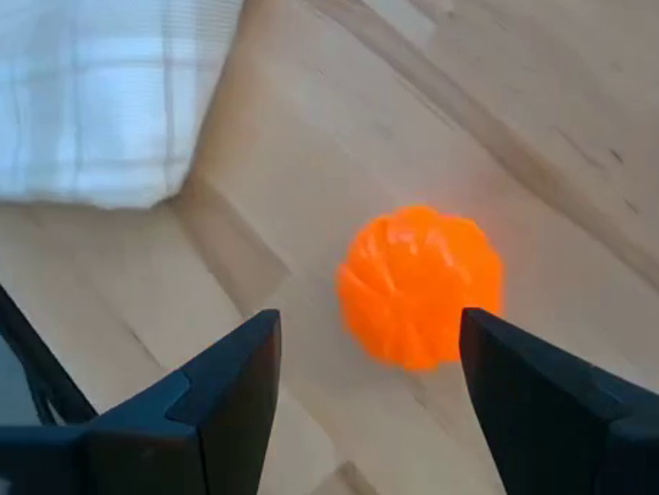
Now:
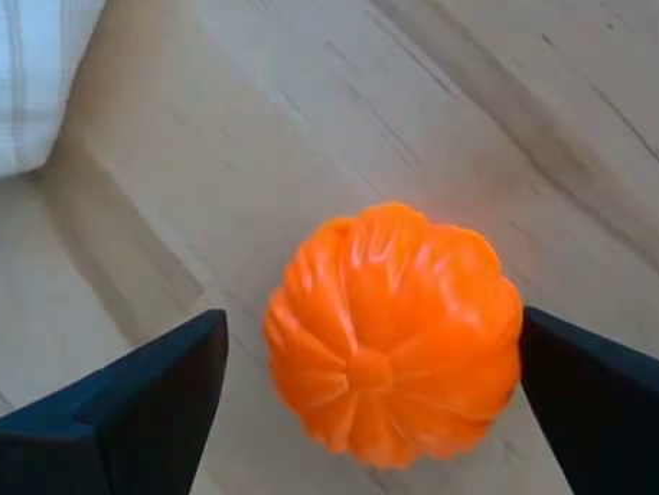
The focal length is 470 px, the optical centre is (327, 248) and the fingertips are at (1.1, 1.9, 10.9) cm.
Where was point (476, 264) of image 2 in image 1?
[468, 239]
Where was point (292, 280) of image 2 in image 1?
[353, 256]
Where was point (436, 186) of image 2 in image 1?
[445, 192]
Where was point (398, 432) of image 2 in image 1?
[424, 345]
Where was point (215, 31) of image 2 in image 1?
[293, 97]
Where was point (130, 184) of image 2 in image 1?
[237, 201]
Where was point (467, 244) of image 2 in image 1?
[463, 228]
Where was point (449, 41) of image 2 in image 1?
[449, 94]
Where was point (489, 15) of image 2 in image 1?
[475, 76]
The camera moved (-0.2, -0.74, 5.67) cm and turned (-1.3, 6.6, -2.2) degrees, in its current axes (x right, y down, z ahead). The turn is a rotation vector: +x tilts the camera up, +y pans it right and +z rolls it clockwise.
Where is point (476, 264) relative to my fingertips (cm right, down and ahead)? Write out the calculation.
In image 1: (468, 239)
Lens distortion: small
Corrected for the turn = (468, 239) rotated by (1.3, -6.6, 2.2) degrees = (411, 233)
Parallax in x = 411 - 476 = -65 px
Pixels from centre = 411 - 327 = 84 px
Depth = (focal length × move right - pixels from centre × move ahead) / parallax = (470 × (-0.2) - 84 × 5.67) / (-65) = (-94 - 476.28) / (-65) = -570.28 / (-65) = 8.8 cm
Right of the camera = (x - centre x) × depth / focal length = (476 - 327) × 8.8 / 470 = 2.8 cm
Down from the camera = (y - centre y) × depth / focal length = (264 - 248) × 8.8 / 470 = 0.3 cm
Offset = (right, down, depth) - fingertips = (2.8, 0.3, 8.8) - (1.1, 1.9, 10.9) = (1.7, -1.6, -2.1) cm
Between the fingers? no
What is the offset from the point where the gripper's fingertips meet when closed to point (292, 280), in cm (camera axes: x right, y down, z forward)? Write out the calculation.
In image 1: (353, 256)
Lens distortion: small
Corrected for the turn = (353, 256) rotated by (1.3, -6.6, 2.2) degrees = (299, 245)
Parallax in y = 245 - 280 = -35 px
Pixels from centre = 245 - 248 = -3 px
Depth = (focal length × move down - pixels from centre × move ahead) / parallax = (470 × (-0.74) - (-3) × 5.67) / (-35) = (-347.8 - (-17.01)) / (-35) = -330.79 / (-35) = 9.5 cm
Right of the camera = (x - centre x) × depth / focal length = (292 - 327) × 9.5 / 470 = -0.7 cm
Down from the camera = (y - centre y) × depth / focal length = (280 - 248) × 9.5 / 470 = 0.6 cm
Offset = (right, down, depth) - fingertips = (-0.7, 0.6, 9.5) - (1.1, 1.9, 10.9) = (-1.8, -1.3, -1.4) cm
Between the fingers? maybe
